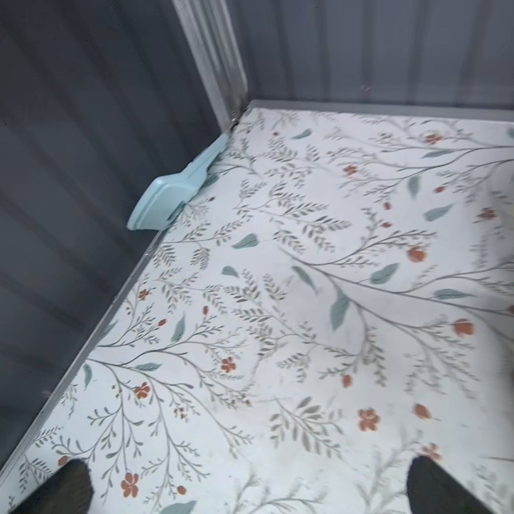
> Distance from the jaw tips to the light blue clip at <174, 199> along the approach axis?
Approx. 0.341 m.
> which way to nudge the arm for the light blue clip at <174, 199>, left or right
Left.
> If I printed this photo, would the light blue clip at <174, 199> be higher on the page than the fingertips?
Yes.
